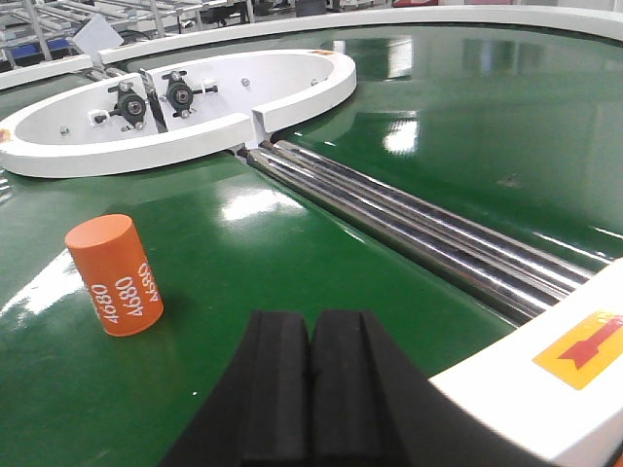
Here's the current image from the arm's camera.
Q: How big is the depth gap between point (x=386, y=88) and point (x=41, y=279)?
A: 40.3 centimeters
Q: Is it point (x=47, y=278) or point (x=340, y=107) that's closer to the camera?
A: point (x=47, y=278)
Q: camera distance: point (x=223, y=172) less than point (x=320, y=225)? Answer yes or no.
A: no
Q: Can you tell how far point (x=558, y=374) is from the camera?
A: 21.5 centimeters
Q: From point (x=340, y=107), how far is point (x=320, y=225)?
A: 37.3 centimeters
